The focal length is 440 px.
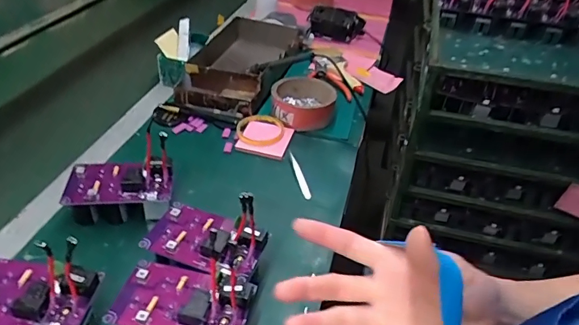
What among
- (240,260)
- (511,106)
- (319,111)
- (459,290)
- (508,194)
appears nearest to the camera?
(459,290)

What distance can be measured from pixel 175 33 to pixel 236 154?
332mm

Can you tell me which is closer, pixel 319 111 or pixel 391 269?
pixel 391 269

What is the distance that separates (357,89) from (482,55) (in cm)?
36.4

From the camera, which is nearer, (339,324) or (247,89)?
(339,324)

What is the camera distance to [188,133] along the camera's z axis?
79.0 cm

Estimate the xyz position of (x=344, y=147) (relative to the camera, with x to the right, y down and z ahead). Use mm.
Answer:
(96, -26, 774)

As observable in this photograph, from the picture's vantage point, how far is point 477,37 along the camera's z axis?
1.14 metres

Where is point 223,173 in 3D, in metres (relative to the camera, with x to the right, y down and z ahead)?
(-0.108, 0.018, 0.724)

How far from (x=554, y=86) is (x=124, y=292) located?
94.5 centimetres

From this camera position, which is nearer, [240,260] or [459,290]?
[459,290]

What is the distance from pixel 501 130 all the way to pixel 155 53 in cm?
78.7

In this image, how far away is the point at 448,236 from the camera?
4.059 feet

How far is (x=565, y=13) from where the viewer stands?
3.761ft

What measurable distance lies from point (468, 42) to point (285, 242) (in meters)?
0.80

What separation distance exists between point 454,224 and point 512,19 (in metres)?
0.57

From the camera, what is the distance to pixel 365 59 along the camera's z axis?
1.05 meters

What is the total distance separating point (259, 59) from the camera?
1.02 m

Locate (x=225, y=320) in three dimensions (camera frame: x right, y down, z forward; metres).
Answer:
(-0.066, 0.163, 0.456)

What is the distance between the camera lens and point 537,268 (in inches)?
49.21

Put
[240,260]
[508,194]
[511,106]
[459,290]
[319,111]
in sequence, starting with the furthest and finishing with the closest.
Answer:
[508,194]
[511,106]
[319,111]
[240,260]
[459,290]

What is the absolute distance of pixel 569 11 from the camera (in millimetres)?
1126

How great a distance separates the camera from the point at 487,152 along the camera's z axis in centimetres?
107.0
